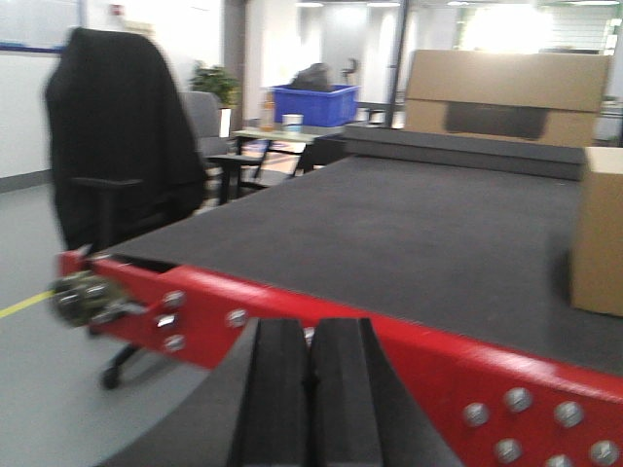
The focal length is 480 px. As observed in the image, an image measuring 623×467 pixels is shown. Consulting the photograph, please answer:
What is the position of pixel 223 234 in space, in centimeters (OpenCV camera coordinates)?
(-11.5, 3.0, 70.6)

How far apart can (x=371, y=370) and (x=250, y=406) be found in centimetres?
2.4

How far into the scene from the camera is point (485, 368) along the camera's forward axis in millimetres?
403

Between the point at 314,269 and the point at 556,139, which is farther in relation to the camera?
the point at 556,139

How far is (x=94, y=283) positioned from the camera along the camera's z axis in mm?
539

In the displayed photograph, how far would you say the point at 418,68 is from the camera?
4.127 feet

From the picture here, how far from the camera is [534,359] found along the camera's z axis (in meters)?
0.414

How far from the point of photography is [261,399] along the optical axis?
9.1cm

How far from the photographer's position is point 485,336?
46.6cm

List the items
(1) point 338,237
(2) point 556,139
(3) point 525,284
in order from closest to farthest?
(3) point 525,284 < (1) point 338,237 < (2) point 556,139

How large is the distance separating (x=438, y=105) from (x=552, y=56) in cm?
27.6

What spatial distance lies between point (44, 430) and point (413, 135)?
1.291 meters

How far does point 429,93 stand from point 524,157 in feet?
0.926

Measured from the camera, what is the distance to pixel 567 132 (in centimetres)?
117.3

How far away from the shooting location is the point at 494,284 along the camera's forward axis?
581mm

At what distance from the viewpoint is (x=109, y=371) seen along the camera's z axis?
1.549 metres

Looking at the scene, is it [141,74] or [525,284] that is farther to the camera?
[141,74]

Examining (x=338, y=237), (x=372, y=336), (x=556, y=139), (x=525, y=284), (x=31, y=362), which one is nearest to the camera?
(x=372, y=336)

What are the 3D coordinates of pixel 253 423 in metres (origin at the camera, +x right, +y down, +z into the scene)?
(-0.009, 0.037, 0.085)

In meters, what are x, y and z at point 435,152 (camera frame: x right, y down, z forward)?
(0.350, -0.163, 1.268)

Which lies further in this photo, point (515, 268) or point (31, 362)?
point (31, 362)

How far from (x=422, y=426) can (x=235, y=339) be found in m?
0.423

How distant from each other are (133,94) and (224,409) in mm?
1406
